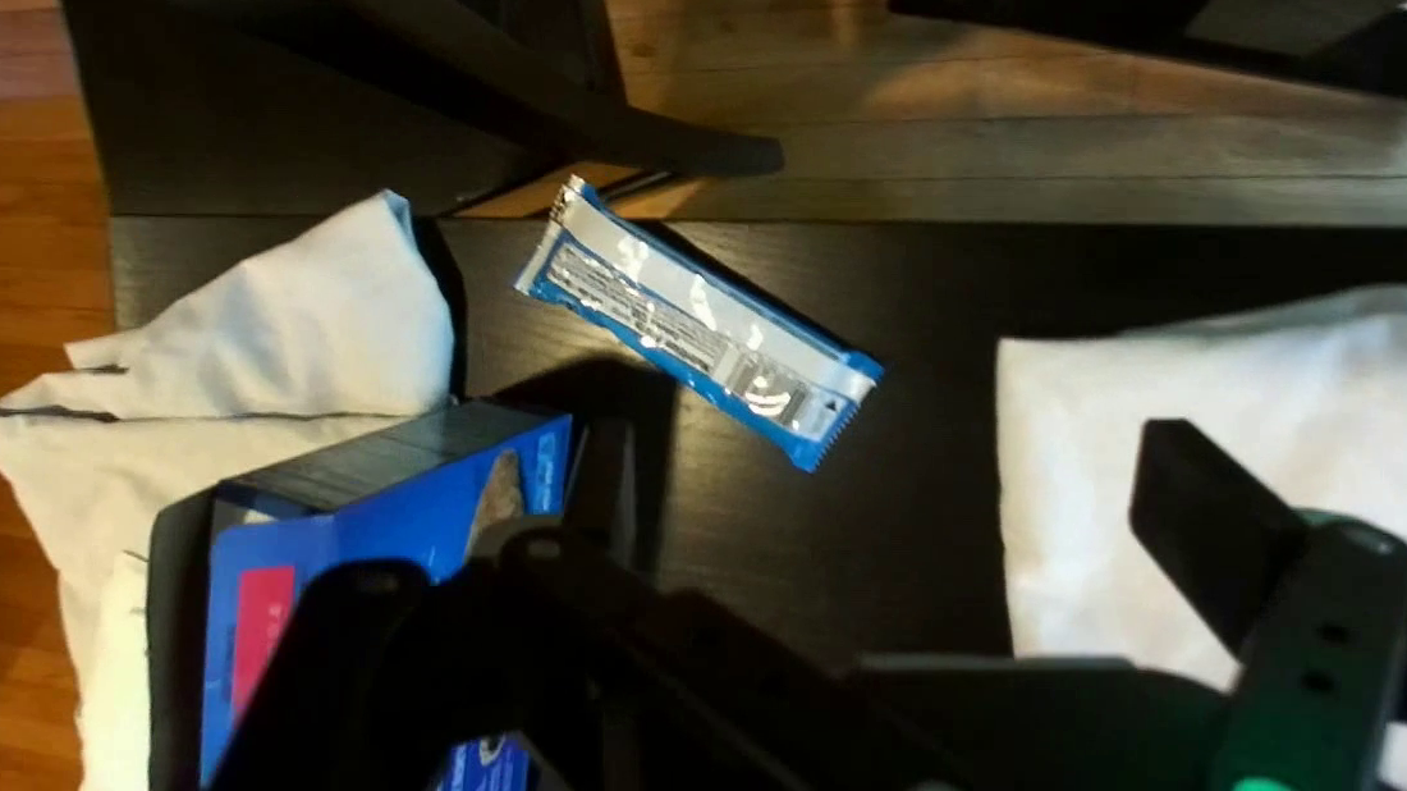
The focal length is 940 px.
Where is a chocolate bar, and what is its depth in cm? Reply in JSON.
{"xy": [697, 327], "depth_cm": 36.2}
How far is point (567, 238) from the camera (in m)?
0.373
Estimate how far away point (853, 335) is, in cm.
35.7
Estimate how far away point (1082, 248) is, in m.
0.333
